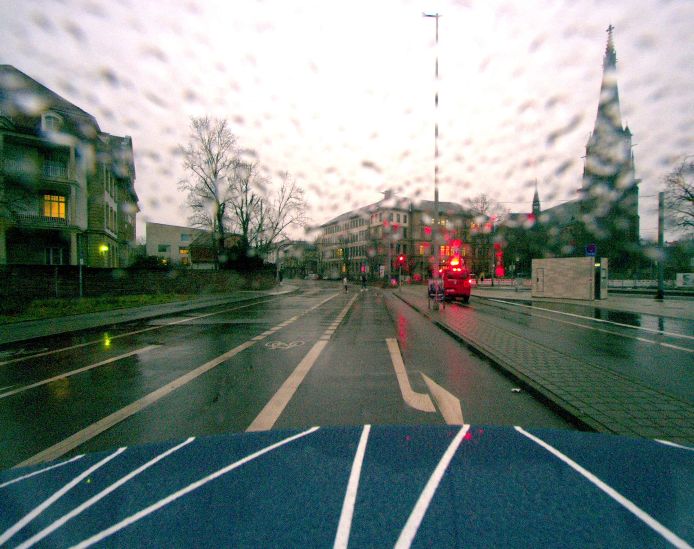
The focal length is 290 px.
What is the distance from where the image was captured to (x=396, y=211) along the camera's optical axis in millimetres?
78688

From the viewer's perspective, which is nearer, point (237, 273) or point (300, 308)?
point (300, 308)

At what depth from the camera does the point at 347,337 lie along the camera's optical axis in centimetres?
819

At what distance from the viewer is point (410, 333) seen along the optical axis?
8.40 meters

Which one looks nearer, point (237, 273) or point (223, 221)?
point (237, 273)

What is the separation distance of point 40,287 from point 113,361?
22.1 m

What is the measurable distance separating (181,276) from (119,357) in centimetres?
2301

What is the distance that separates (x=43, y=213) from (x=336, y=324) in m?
37.0

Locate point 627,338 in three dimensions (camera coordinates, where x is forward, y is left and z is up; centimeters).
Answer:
(736, -763, -175)

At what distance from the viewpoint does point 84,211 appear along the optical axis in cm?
3293

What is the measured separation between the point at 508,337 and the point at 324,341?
15.2 ft

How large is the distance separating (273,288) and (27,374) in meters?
33.2

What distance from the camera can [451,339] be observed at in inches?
280

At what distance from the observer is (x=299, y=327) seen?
10207 millimetres

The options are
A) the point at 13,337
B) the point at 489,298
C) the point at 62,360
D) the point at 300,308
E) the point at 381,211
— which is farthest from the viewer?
the point at 381,211

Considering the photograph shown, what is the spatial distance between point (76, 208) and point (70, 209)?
3.05 metres

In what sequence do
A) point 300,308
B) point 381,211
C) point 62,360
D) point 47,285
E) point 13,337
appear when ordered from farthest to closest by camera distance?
point 381,211, point 47,285, point 300,308, point 13,337, point 62,360

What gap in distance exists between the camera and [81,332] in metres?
9.84

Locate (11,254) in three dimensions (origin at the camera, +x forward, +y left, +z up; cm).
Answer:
(3033, 3148, 188)

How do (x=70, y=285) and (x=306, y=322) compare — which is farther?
(x=70, y=285)

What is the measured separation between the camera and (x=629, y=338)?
7.44m

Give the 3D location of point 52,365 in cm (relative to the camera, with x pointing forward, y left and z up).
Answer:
(661, 610, -190)

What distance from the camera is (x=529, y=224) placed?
68.1 m
